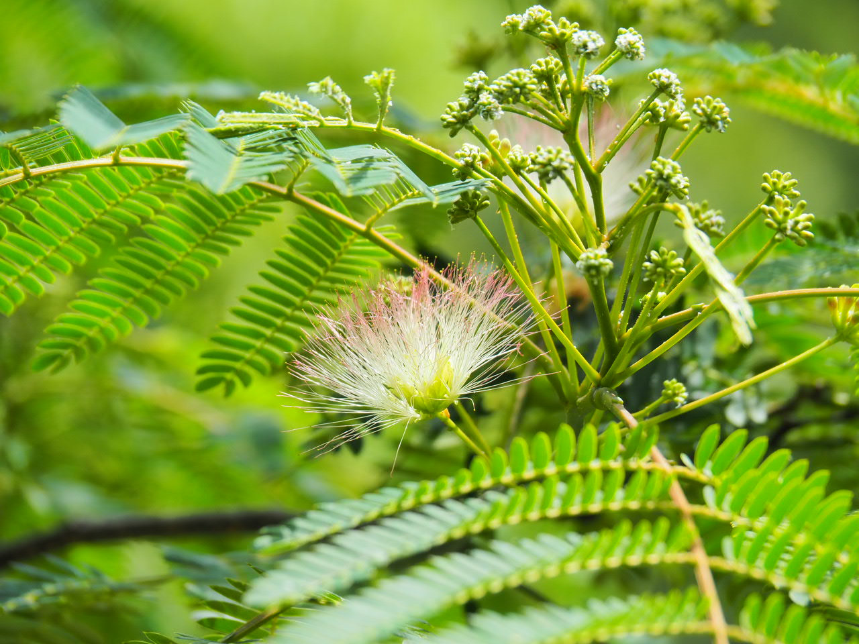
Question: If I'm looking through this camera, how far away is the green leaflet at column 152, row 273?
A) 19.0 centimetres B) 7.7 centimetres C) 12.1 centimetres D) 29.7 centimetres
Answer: D

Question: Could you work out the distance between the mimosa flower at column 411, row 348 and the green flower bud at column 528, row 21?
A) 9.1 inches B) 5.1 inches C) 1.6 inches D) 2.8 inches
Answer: D

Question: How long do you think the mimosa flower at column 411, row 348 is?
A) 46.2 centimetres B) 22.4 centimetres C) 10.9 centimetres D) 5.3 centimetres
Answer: D

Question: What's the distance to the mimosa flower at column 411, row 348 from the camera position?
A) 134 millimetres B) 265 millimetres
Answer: B

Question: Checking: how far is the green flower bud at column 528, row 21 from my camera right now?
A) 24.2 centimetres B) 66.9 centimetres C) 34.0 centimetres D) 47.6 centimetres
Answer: A

